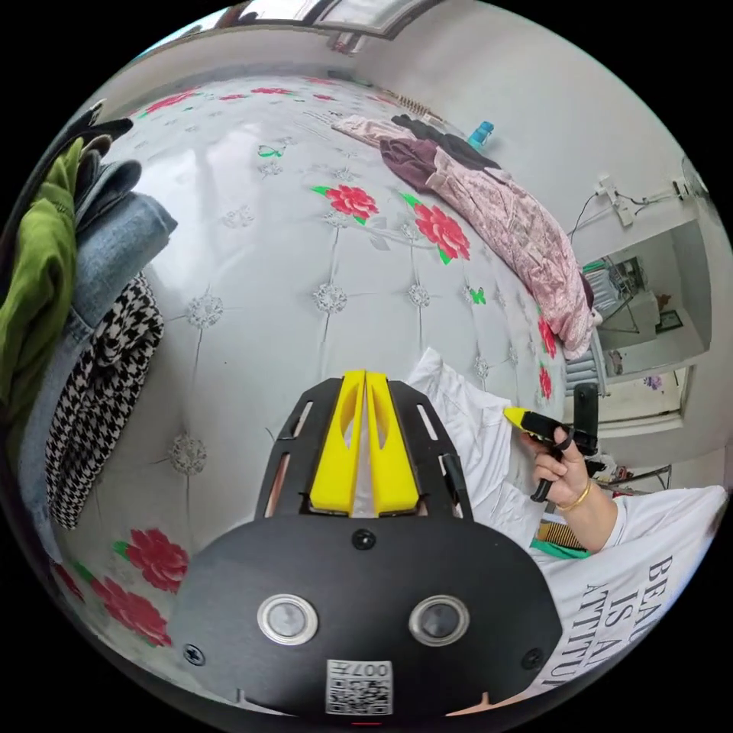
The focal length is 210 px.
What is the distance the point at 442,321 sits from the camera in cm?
25.5

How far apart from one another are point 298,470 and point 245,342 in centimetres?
12.8

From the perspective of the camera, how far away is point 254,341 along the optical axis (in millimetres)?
157

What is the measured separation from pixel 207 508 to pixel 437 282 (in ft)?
1.135

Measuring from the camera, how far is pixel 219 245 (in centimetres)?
15.2

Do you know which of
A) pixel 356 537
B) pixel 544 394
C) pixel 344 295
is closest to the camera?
pixel 356 537

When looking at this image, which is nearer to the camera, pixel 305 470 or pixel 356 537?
pixel 356 537

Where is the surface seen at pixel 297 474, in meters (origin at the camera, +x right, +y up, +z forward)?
(-0.025, -0.034, 0.066)

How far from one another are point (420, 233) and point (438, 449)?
315 millimetres

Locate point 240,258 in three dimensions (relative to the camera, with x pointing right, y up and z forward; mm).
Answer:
(-118, 106, 160)

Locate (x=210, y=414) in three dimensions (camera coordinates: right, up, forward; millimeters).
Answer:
(-118, -29, 132)

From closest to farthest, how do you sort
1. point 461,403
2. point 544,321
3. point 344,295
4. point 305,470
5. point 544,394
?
point 305,470, point 344,295, point 461,403, point 544,394, point 544,321

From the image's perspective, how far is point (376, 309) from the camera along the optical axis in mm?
213

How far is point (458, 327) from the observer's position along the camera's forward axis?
0.268 m

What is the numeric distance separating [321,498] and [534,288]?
0.640 m

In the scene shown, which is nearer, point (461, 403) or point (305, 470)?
point (305, 470)

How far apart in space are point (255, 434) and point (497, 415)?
29.9cm

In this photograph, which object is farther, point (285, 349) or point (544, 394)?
point (544, 394)

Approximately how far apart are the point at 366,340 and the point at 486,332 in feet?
0.689

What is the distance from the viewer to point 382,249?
0.235 m

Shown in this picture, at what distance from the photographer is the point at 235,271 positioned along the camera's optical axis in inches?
6.17

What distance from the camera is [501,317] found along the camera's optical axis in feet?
1.090

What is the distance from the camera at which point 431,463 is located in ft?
0.238
